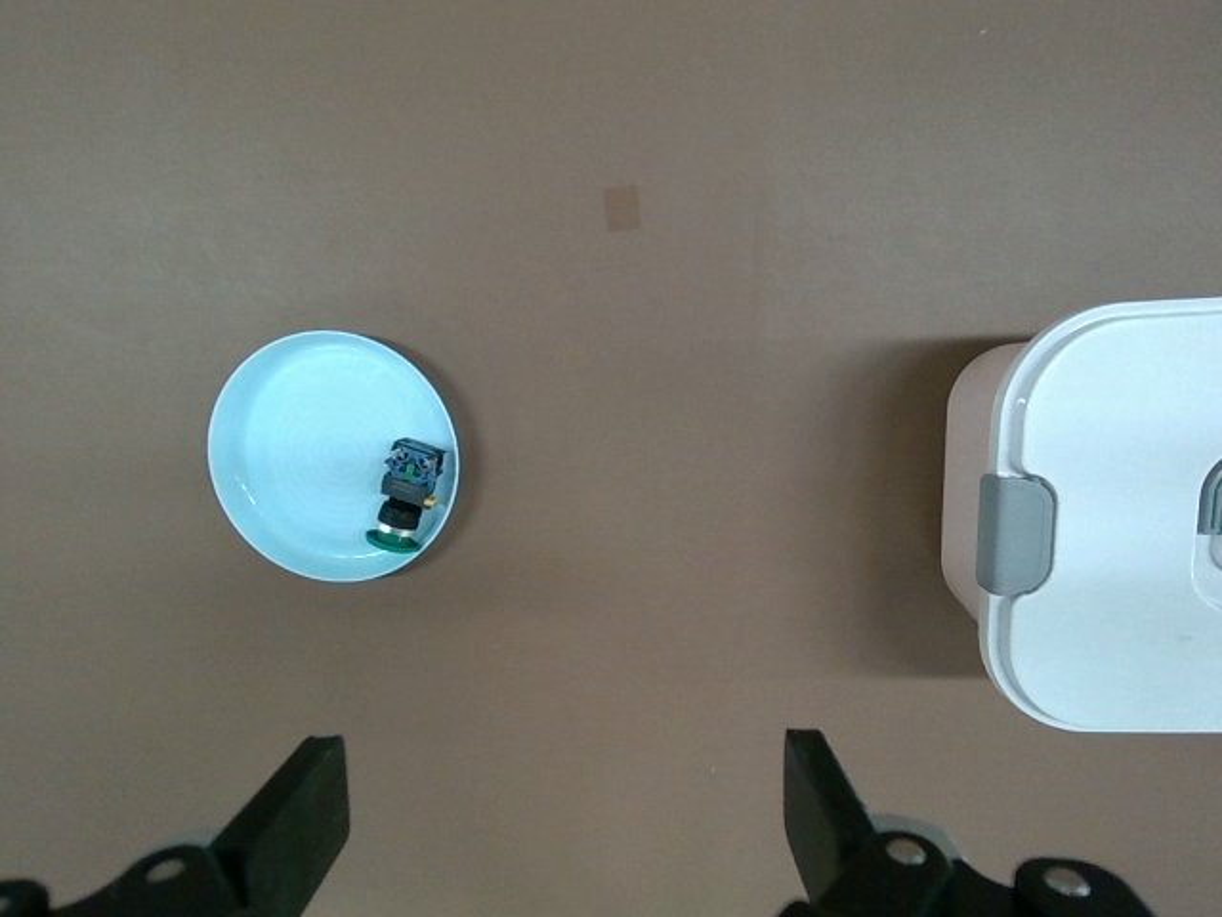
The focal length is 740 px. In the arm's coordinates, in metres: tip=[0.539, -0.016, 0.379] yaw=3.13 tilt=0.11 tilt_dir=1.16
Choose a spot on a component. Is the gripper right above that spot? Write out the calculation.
Component: pixel (407, 495)
Spot straight below the gripper: (625, 452)
Gap right in the image ≈ -0.154 m
Gap up in the image ≈ -0.024 m
Image right, in the arm's axes = (cos(yaw), sin(yaw)) = (cos(3.13), sin(3.13)) = (-1.000, 0.012)
Image up, in the arm's axes = (-sin(yaw), cos(yaw)) = (-0.012, -1.000)
Move = gap right * image right + gap up * image up = -0.154 * (-1.000, 0.012) + (-0.024) * (-0.012, -1.000) = (0.154, 0.022) m
Target = tip + move = (0.539, -0.016) + (0.154, 0.022) = (0.693, 0.006) m
Distance to move = sqrt(0.154^2 + 0.022^2) = 0.156 m
Lined up (within 0.02 m)? 0.156 >= 0.02, so no
